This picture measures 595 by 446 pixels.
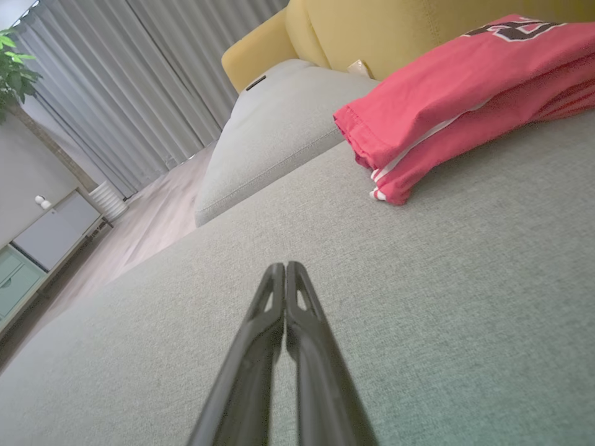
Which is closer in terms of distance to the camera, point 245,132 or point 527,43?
point 527,43

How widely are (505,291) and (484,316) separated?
1.8cm

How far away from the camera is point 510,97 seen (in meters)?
0.232

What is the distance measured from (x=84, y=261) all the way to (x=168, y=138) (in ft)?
6.152

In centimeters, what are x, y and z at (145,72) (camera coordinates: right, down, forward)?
(-168.4, -166.9, 340.6)

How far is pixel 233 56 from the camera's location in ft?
8.732

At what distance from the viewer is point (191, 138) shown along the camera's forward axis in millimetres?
3803

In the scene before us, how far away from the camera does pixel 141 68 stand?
11.103 feet

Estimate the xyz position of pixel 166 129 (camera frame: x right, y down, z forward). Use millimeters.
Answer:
(-1597, -1133, 3721)

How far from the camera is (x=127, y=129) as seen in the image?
3663mm

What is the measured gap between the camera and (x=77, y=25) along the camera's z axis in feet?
10.256

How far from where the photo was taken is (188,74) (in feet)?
11.393

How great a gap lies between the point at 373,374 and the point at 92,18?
426.4 centimetres

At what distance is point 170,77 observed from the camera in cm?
346.6

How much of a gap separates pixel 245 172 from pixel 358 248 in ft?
1.674

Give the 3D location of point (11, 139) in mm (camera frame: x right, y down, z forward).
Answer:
(-2788, -823, 2818)

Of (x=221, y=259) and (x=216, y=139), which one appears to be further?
(x=216, y=139)

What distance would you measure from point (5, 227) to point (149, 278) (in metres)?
2.960

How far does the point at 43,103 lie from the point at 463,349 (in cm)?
467.9

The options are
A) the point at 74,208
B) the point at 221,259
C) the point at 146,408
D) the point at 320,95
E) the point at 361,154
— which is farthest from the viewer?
the point at 74,208

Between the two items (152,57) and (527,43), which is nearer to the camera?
(527,43)

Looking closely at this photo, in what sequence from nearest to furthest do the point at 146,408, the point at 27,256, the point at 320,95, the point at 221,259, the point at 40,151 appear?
the point at 146,408
the point at 221,259
the point at 320,95
the point at 27,256
the point at 40,151

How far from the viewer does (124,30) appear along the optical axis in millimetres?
3203
